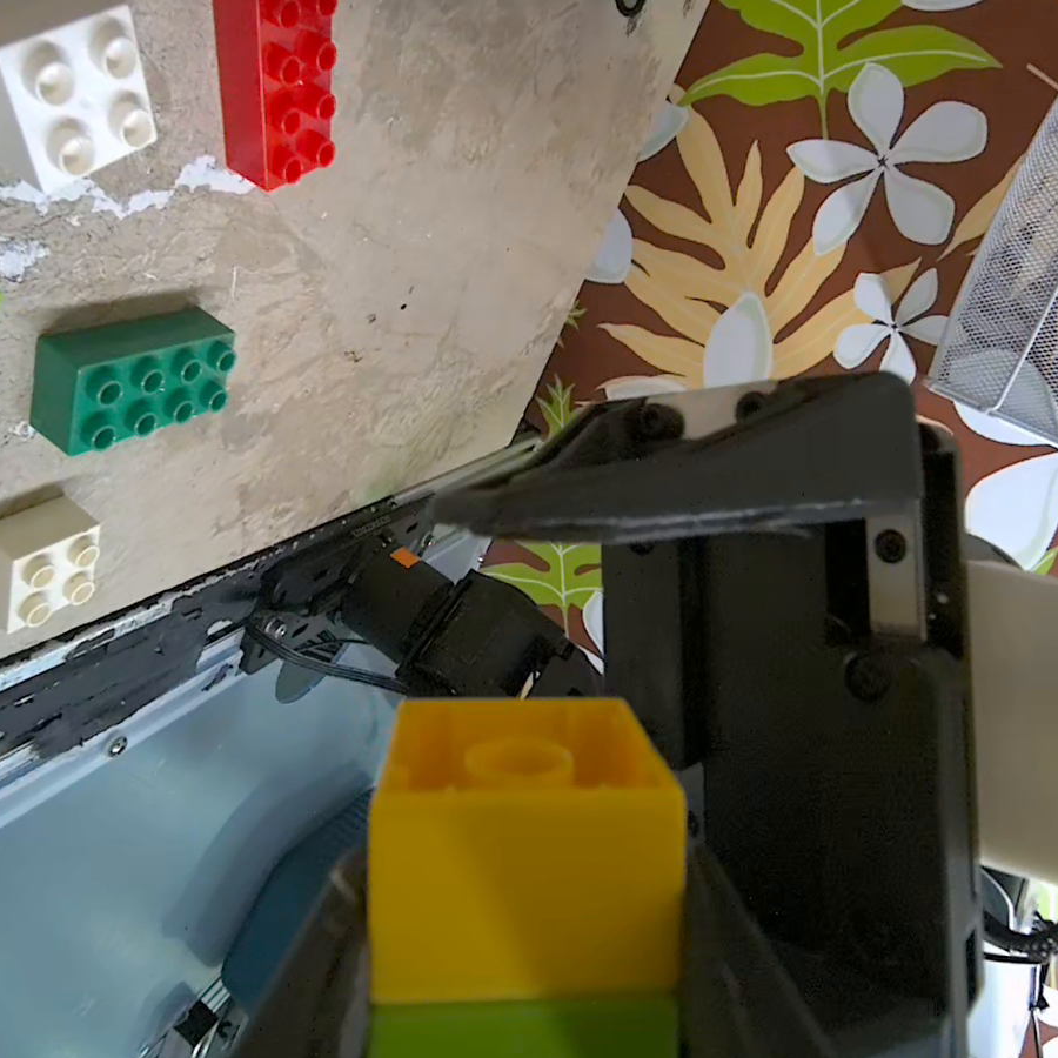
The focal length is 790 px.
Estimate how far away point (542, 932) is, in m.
0.08
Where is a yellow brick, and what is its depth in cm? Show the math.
Position in the image: (530, 796)
Endpoints: (370, 852), (684, 852)
Size in the image = 684 - 370 = 314 px
Real size ≈ 3.2 cm
Distance = focal length * real size / size in the image = 790 * 3.2 / 314 = 8.1 cm
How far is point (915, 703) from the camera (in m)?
0.14
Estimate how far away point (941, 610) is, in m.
0.15
